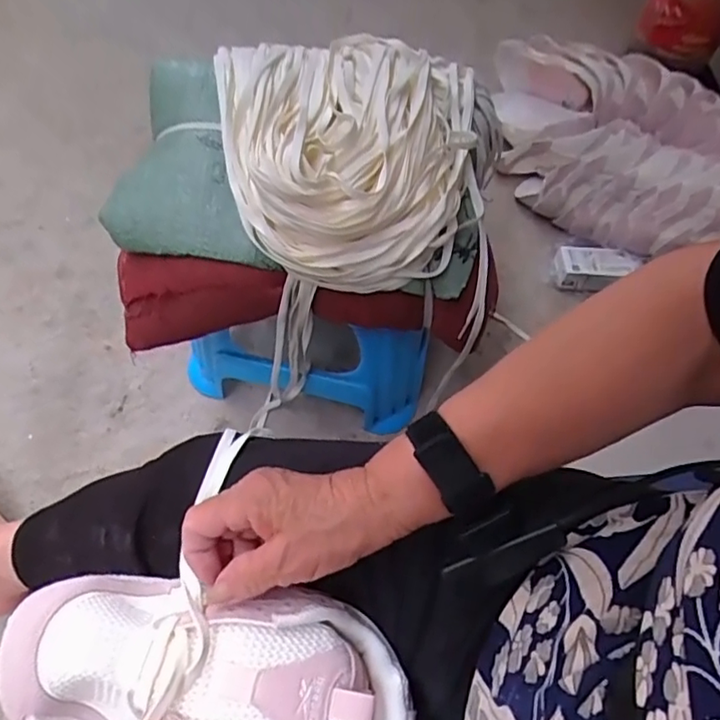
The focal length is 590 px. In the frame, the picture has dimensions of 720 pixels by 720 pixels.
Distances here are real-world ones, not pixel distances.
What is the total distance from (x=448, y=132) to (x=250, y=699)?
0.510 meters

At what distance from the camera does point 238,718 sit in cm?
29.9

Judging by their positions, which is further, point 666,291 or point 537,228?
point 537,228

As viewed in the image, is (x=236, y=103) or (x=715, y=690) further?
(x=236, y=103)

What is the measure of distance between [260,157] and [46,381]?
51.1 centimetres

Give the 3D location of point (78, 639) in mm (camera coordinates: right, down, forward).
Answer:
(-148, 147, 310)

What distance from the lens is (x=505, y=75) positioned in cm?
124.0

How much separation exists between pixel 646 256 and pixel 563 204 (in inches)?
6.20

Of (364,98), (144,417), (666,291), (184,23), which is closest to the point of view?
(666,291)

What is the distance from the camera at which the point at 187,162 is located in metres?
0.554

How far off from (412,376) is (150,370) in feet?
1.199

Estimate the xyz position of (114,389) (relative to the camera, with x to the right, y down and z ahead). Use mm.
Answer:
(-337, 41, 810)

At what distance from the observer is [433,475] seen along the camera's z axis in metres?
0.303

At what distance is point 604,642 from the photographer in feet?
0.899

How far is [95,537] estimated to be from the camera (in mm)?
458

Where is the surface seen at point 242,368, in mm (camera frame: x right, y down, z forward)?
(-144, 11, 721)

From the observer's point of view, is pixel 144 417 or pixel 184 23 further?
pixel 184 23

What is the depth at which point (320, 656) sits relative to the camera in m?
0.317

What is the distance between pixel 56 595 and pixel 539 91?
120.5cm

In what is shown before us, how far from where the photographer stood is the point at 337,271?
0.512 metres

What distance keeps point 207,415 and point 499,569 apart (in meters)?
0.553

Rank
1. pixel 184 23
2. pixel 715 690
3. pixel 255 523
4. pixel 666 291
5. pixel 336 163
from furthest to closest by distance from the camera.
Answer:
pixel 184 23 → pixel 336 163 → pixel 255 523 → pixel 666 291 → pixel 715 690

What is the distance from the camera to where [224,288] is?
53.8 cm
